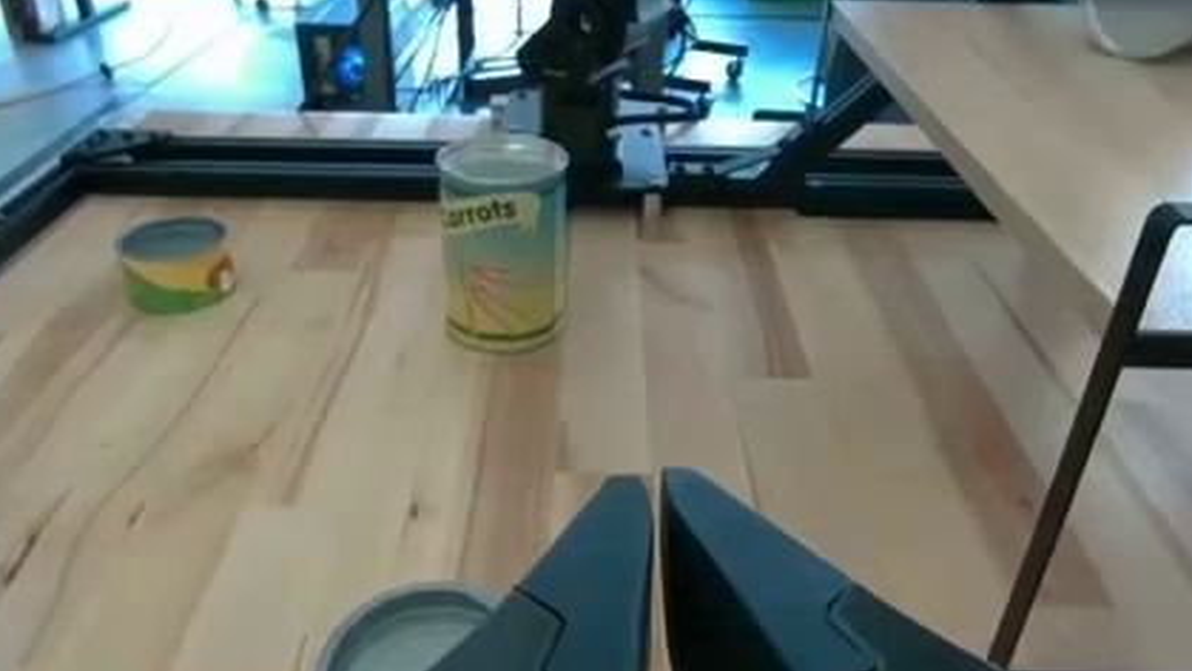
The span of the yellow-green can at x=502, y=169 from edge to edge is 6.1 cm.
